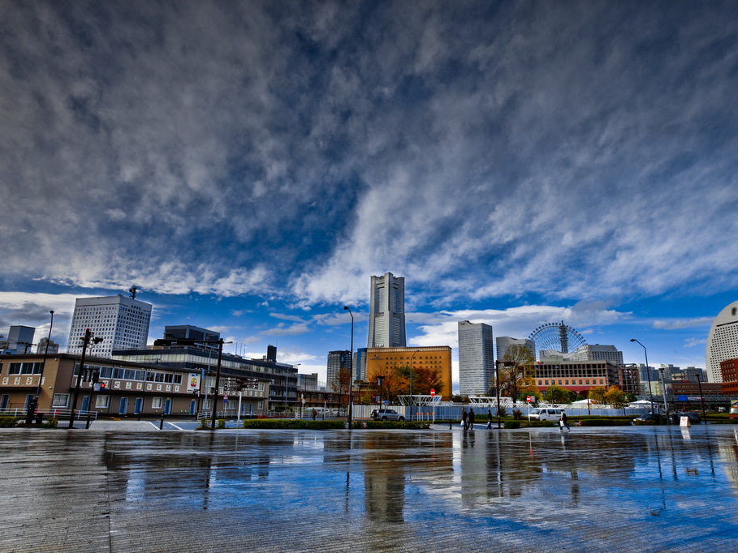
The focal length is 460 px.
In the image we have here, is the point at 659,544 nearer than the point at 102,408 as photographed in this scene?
Yes

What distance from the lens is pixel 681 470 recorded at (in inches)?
490

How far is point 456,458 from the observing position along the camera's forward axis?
16.0 m

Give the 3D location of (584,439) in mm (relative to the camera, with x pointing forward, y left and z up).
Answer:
(27516, -13167, -9949)

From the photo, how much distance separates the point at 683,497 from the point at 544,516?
12.1 feet

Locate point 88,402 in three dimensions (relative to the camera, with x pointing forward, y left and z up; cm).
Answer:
(5678, 3417, -1546)

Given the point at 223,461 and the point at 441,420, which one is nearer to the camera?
the point at 223,461

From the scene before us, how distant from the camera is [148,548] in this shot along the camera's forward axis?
17.2 ft

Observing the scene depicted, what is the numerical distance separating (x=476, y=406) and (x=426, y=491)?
235 feet

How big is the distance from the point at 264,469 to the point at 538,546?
27.8 feet

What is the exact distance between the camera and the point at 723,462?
1442 centimetres

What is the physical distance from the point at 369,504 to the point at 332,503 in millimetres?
639

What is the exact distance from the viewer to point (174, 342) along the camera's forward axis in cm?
3127

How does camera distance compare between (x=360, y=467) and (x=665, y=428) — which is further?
(x=665, y=428)

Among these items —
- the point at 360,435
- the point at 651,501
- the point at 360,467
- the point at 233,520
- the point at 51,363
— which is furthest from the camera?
the point at 51,363

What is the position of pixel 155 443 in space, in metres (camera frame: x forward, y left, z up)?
(20.51, 9.42, -7.44)

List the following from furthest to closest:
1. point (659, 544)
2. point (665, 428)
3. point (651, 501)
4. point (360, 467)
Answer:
point (665, 428) → point (360, 467) → point (651, 501) → point (659, 544)

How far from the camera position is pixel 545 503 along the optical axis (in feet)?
26.3

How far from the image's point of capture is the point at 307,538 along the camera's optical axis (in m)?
5.73

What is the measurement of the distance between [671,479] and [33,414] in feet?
147

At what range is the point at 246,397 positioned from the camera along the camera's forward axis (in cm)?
7708

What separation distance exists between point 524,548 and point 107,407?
6411 cm

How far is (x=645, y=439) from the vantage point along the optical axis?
2700cm
